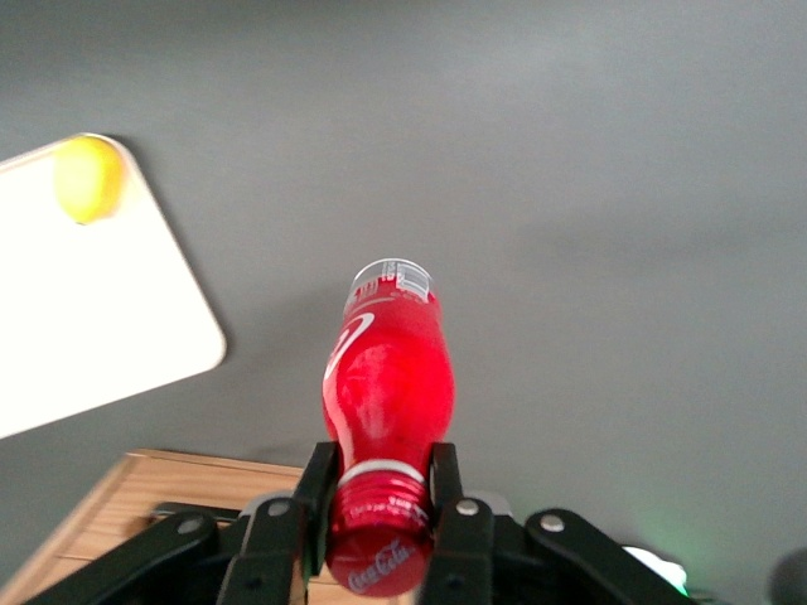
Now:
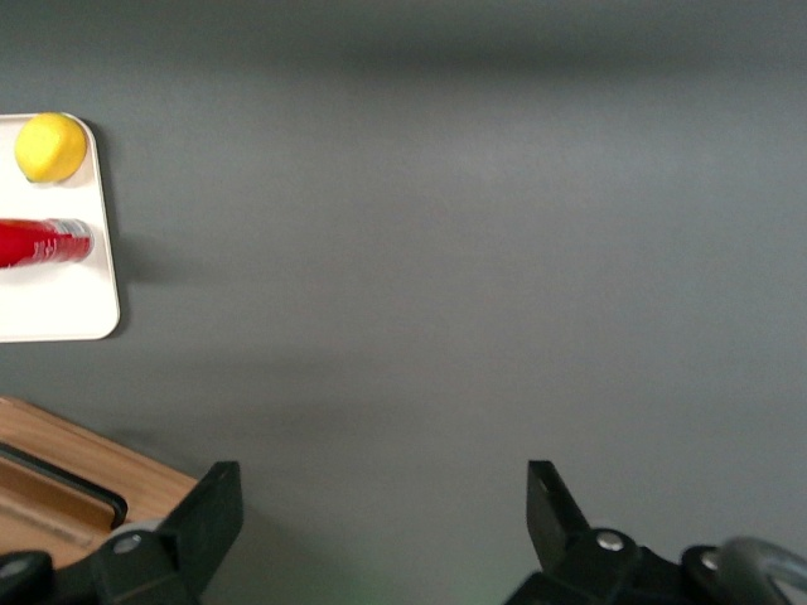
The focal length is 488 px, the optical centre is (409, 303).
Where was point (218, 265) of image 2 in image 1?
[310, 253]
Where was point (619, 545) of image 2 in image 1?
on the gripper
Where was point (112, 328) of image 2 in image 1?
[224, 354]
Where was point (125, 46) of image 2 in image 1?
[122, 27]
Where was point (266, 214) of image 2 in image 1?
[346, 182]
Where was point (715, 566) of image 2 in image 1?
on the gripper
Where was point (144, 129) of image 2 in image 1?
[178, 124]
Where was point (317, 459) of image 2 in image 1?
[467, 420]
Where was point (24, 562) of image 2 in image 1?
on the gripper
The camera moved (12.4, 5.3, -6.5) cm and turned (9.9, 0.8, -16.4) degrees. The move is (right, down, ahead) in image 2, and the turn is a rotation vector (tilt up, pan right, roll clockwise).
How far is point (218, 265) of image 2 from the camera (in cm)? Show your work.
In image 1: (310, 253)
Lens distortion: small
Without the rotation = (310, 253) rotated by (-9.9, -0.8, 16.4) degrees = (310, 310)
Disparity in x = 310 - 218 = 92 px
Pixels from centre = 310 - 409 = -99 px
Depth = (focal length × move right - pixels from centre × move ahead) / disparity = (488 × 12.4 - (-99) × (-6.5)) / 92 = (6051.2 - 643.5) / 92 = 5407.7 / 92 = 58.8 cm
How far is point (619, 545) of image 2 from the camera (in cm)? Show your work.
In image 1: it moves with the camera, so can't triangulate
Depth by eye ≈ 9.2 cm
